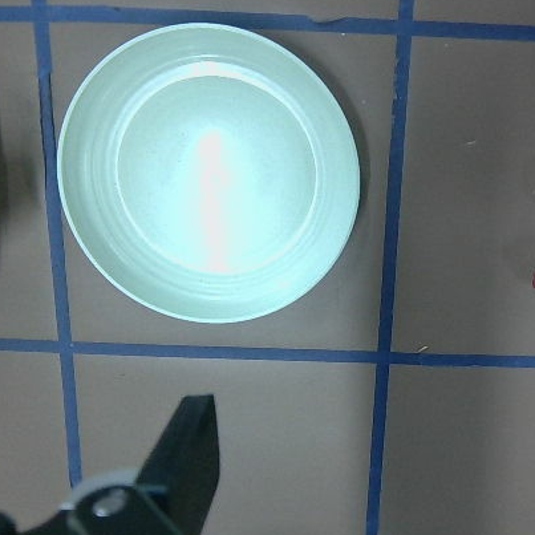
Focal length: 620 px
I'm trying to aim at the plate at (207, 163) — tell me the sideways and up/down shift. Shift 12.0 cm to the left and 4.4 cm up.
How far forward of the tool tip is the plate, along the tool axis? Around 27.5 cm to go.
